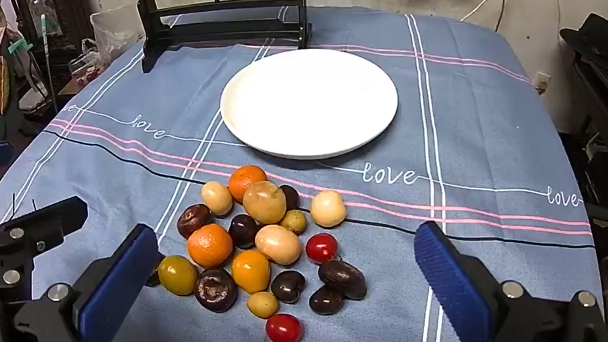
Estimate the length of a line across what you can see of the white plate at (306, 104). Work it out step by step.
Physical size ≈ 25.5 cm
Edges: (220, 104), (397, 104)
Apparent size = 397 - 220 = 177 px
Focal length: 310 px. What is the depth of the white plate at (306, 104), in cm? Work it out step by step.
Distance = focal length · physical size / apparent size = 310 · 25.5 / 177 = 44.7 cm
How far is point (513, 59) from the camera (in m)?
0.521
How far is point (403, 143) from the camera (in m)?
0.388
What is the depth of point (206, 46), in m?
0.654
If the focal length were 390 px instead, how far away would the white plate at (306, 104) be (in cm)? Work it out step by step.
Distance = focal length · physical size / apparent size = 390 · 25.5 / 177 = 56.2 cm
